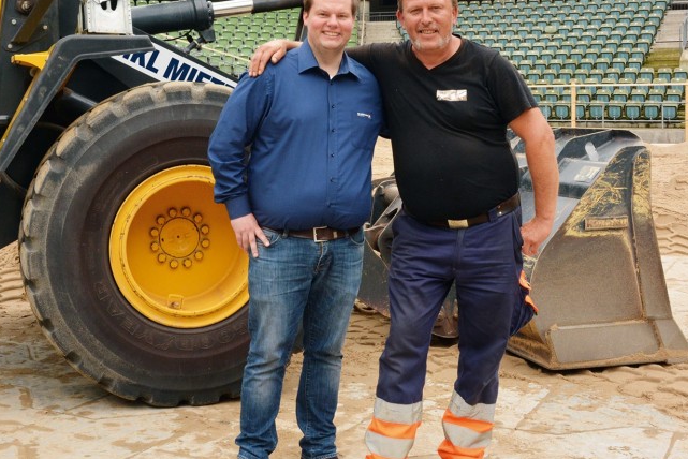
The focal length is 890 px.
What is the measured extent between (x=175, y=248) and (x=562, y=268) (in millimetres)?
1967

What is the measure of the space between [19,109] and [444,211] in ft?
6.20

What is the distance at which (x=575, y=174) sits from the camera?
4.84 m

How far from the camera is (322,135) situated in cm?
312

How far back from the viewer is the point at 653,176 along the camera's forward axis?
1117 cm

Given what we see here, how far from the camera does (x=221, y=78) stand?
4422 millimetres

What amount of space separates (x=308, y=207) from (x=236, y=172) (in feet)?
0.92

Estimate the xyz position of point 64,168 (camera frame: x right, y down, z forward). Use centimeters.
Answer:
(-118, -26, 369)

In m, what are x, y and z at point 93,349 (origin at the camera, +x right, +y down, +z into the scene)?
(-1.06, 0.51, 3.74)

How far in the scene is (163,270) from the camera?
4.06m

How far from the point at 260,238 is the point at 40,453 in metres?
1.25

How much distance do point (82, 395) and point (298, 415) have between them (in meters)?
1.27

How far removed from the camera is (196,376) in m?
3.92

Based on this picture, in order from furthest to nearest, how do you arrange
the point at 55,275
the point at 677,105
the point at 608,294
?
the point at 677,105 → the point at 608,294 → the point at 55,275

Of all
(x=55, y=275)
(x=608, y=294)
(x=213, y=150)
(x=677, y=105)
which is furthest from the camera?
(x=677, y=105)

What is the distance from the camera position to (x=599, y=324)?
470 cm

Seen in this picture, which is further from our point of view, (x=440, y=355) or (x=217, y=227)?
(x=440, y=355)

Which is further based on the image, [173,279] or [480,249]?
[173,279]

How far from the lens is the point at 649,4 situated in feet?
84.1

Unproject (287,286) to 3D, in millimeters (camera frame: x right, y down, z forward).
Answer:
(-201, 201, 3134)

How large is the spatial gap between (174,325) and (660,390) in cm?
230

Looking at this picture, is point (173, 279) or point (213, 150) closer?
point (213, 150)

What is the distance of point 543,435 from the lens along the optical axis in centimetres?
378
